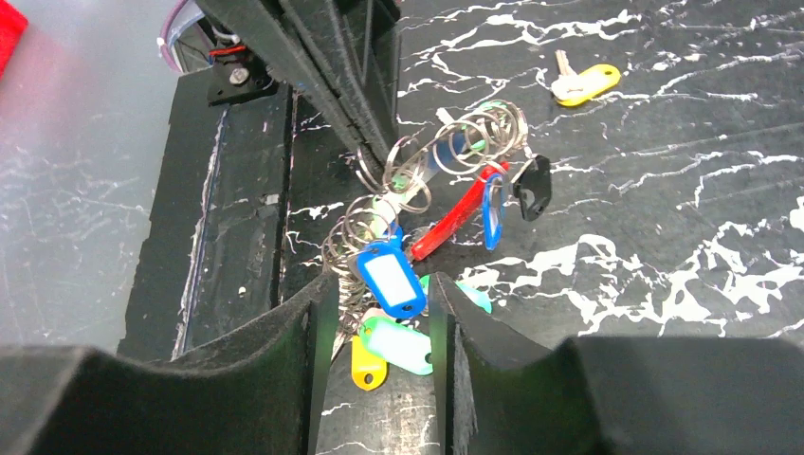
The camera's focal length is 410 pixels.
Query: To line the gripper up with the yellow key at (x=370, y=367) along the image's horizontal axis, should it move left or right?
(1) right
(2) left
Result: 2
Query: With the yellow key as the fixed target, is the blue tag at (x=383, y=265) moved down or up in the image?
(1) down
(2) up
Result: 1
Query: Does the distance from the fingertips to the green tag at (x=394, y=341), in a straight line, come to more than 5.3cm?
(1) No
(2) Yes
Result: 2
